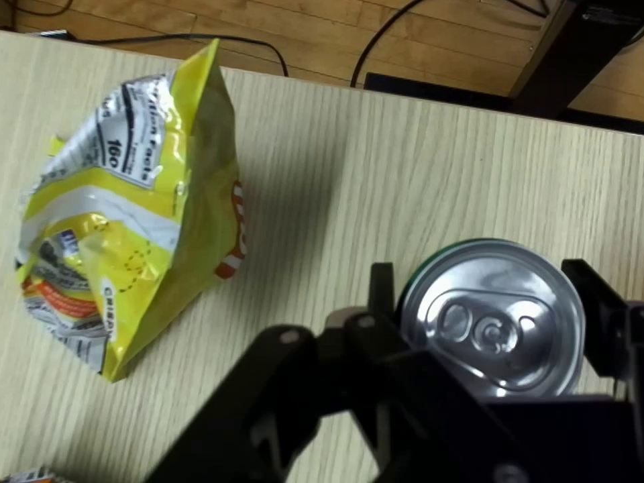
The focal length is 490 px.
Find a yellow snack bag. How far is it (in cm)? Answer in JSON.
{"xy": [133, 221], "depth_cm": 18.6}
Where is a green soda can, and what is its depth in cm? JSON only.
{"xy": [492, 318], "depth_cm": 13.9}
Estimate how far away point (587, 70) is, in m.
0.594
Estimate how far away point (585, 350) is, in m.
0.147
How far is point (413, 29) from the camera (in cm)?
109.7
